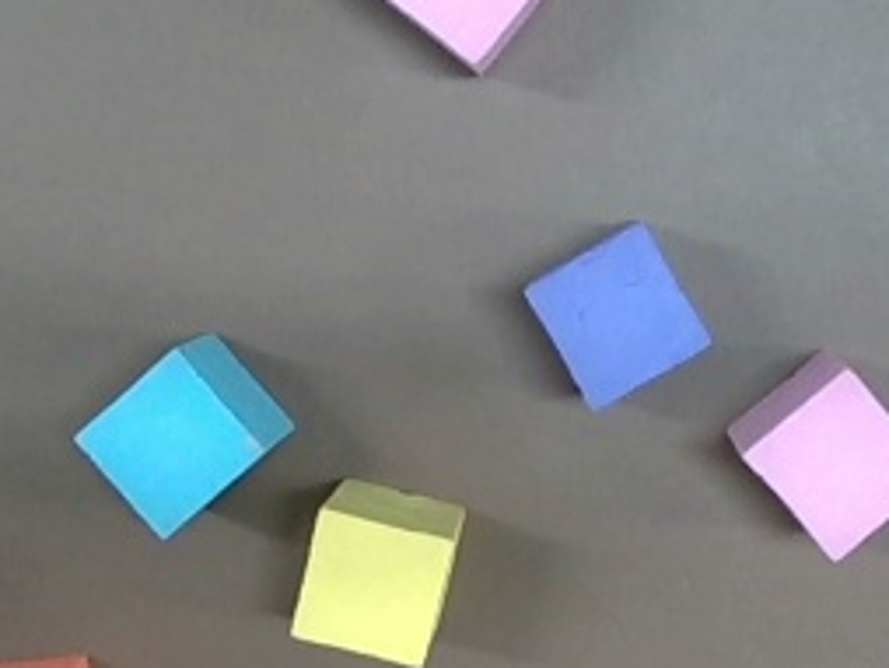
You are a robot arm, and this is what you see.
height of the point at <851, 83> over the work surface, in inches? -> 0.0 in.
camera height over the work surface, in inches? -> 24.5 in.
